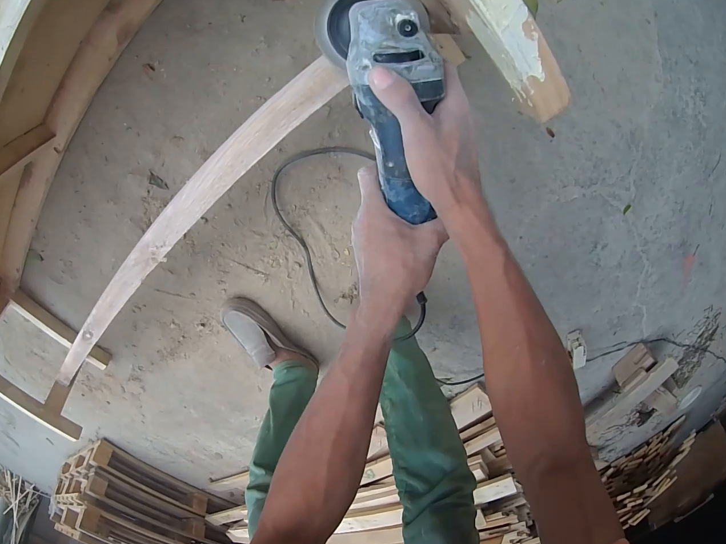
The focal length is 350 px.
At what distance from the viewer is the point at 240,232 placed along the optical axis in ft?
2.03

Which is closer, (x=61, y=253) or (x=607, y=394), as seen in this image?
(x=61, y=253)

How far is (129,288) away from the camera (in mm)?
465

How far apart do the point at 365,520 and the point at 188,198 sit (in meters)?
1.18

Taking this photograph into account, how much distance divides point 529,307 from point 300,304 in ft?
1.76

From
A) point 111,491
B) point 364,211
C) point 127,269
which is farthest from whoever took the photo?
point 111,491

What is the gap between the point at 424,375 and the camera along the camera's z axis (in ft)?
1.67

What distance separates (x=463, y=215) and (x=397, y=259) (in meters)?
0.07

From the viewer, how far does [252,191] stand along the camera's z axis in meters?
0.57

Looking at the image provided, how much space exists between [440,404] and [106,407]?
1.25 m

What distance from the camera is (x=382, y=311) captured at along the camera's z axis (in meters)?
0.29

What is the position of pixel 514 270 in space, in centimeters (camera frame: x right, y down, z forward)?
(12.1, -0.2, 26.1)

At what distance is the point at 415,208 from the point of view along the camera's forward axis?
0.30 meters

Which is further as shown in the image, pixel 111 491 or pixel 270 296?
pixel 111 491

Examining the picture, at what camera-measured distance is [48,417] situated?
1.843ft

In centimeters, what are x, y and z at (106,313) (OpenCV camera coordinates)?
(-45.2, 7.0, 49.9)

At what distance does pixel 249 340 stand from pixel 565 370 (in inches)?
24.22

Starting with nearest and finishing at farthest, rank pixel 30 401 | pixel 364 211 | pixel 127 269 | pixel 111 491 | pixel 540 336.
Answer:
1. pixel 540 336
2. pixel 364 211
3. pixel 127 269
4. pixel 30 401
5. pixel 111 491

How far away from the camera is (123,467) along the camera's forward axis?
1168 millimetres

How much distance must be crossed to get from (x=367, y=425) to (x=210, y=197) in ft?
1.03

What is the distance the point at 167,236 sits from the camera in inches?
16.37

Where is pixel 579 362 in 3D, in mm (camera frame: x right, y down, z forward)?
(597, 234, 802)
